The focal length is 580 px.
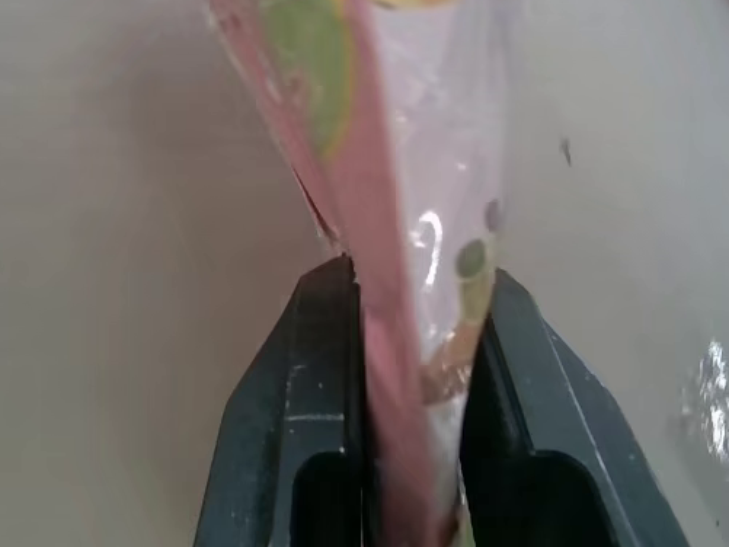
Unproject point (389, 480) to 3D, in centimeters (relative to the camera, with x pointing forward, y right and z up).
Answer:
(6.5, 0.3, -2.3)

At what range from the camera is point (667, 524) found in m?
0.06

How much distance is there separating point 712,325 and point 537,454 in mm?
201

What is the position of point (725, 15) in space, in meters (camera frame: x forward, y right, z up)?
(0.266, 0.168, 0.121)

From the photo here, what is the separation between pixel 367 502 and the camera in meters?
0.07

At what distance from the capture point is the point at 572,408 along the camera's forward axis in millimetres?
63

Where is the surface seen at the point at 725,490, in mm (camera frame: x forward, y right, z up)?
(214, 131, -79)

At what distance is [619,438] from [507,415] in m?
0.01

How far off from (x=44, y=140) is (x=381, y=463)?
0.251ft

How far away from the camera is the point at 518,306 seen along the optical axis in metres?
0.07

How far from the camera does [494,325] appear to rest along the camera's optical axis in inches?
2.75

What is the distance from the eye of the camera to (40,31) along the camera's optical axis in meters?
0.10

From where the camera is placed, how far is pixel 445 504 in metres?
0.06

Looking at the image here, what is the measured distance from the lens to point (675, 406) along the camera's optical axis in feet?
0.67

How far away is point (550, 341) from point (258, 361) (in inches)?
1.35

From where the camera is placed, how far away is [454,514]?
6.5cm
